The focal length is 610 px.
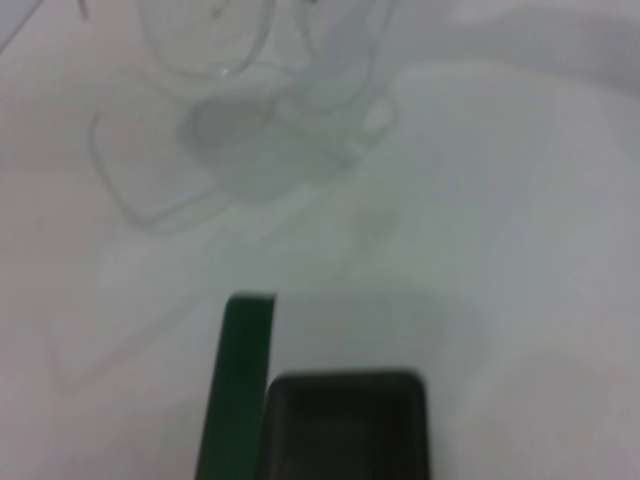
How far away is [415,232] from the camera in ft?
1.01

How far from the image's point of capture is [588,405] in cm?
24.4

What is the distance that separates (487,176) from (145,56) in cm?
26.4

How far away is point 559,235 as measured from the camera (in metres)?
0.29

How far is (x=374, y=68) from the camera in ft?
1.29

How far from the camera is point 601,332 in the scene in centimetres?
26.1

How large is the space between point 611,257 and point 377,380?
12.2 centimetres

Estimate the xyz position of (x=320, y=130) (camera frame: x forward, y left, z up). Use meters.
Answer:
(0.366, -0.004, 0.067)

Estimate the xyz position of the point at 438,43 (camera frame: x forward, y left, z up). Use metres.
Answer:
(0.395, -0.081, 0.128)

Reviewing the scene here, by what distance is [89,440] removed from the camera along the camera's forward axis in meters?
0.27

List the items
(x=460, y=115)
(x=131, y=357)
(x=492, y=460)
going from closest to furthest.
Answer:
(x=492, y=460), (x=131, y=357), (x=460, y=115)

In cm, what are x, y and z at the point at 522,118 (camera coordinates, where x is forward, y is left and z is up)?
(34.3, -11.7, 6.9)

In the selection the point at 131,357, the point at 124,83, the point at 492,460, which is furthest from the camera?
the point at 124,83

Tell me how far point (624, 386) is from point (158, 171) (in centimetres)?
27.0

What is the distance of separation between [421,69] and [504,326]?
0.18 m

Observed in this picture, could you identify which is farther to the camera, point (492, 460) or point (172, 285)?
point (172, 285)

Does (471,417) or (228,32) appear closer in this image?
(471,417)

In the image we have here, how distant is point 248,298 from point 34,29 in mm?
324

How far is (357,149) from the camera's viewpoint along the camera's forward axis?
351mm

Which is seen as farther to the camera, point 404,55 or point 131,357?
point 404,55

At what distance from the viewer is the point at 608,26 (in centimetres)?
37.7

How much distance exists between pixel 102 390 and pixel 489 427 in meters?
0.17

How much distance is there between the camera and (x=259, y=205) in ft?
1.11
